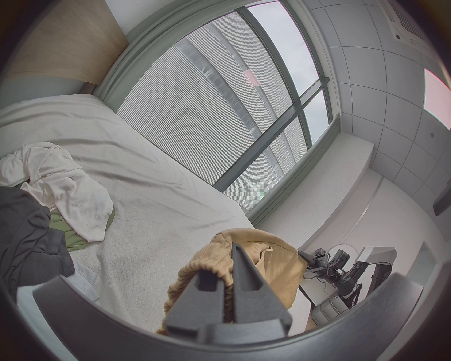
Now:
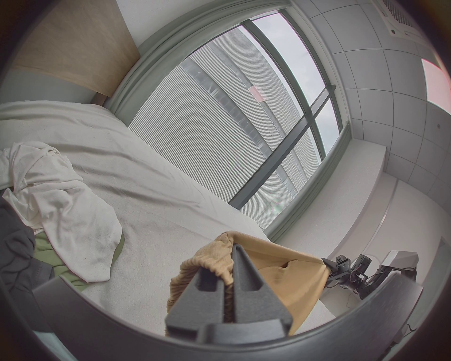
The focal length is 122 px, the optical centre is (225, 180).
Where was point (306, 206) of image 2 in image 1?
[288, 193]
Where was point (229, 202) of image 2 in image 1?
[213, 185]
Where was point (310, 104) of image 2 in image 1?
[300, 94]
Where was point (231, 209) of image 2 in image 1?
[214, 192]
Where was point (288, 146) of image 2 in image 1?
[275, 132]
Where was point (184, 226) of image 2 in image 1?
[164, 204]
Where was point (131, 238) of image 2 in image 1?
[120, 211]
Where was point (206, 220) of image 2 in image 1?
[185, 199]
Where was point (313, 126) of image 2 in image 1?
[301, 116]
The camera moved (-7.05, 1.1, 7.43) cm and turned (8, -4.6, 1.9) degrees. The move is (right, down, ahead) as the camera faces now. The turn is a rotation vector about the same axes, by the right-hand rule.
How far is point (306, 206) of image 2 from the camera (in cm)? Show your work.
Same point in image 1: (288, 193)
Lens distortion: too large to triangulate
Depth ≈ 174.0 cm
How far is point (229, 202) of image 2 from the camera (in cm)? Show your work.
Same point in image 1: (213, 185)
Lens distortion: small
Corrected for the turn = (213, 185) rotated by (-8, 4.6, -1.9) degrees = (223, 202)
Parallax in x = 223 − 229 = -6 px, too small to triangulate
Depth ≈ 146.9 cm
